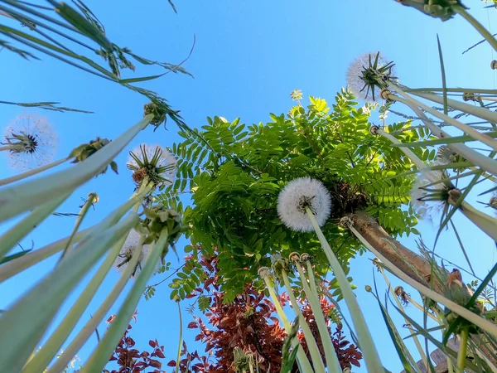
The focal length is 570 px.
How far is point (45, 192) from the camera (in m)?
0.378
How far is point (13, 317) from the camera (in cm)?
34.1
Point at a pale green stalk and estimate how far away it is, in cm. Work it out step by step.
Location: (407, 322)
Opposite edges: (378, 266), (427, 368)
Span in pixels = √((427 − 378)² + (368 − 266)²) = 113 px
Real span ≈ 13.0 cm
Distance = focal length × real span / span in pixels = 570 × 13.0 / 113 = 65.6 cm
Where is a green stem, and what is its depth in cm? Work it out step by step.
Location: (79, 222)
Opposite edges: (57, 264), (94, 193)
Span in pixels = √((94 − 57)² + (264 − 193)²) = 80 px
Real span ≈ 6.5 cm
Distance = focal length × real span / span in pixels = 570 × 6.5 / 80 = 46.3 cm
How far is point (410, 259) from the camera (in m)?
0.902
